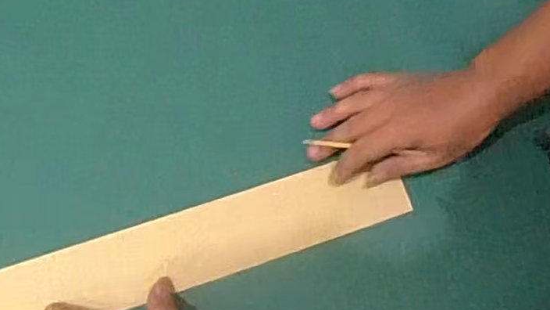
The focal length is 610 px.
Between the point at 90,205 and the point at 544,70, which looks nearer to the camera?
the point at 544,70

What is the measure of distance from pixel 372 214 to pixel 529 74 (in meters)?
0.179

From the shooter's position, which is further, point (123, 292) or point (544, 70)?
point (123, 292)

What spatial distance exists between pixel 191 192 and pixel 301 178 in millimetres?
231

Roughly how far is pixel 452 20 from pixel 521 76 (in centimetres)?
26.5

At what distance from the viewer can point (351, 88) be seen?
1.827 ft

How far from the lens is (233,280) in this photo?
529mm

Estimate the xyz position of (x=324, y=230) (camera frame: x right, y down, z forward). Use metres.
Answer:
(0.044, 0.065, 0.544)

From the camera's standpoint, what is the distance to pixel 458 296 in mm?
529

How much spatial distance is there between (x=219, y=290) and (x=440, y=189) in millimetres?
213

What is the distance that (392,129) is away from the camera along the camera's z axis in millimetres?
512

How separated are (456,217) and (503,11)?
288 millimetres

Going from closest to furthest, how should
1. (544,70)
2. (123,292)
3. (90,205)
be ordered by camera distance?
(544,70)
(123,292)
(90,205)

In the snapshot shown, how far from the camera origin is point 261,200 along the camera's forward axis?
1.805 ft

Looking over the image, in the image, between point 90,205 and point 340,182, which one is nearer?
point 340,182

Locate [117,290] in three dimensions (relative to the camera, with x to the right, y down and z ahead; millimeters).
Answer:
(-131, 112, 527)

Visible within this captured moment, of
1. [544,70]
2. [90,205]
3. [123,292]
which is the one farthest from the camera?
[90,205]

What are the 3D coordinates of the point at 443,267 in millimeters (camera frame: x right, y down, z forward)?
(147, 97, 538)

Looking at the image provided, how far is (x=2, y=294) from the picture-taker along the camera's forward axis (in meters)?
0.526

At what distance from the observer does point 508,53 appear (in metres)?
0.475

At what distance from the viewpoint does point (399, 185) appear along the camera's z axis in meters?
0.548

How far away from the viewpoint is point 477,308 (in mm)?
523

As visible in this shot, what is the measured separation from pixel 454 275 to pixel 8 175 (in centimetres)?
45.6
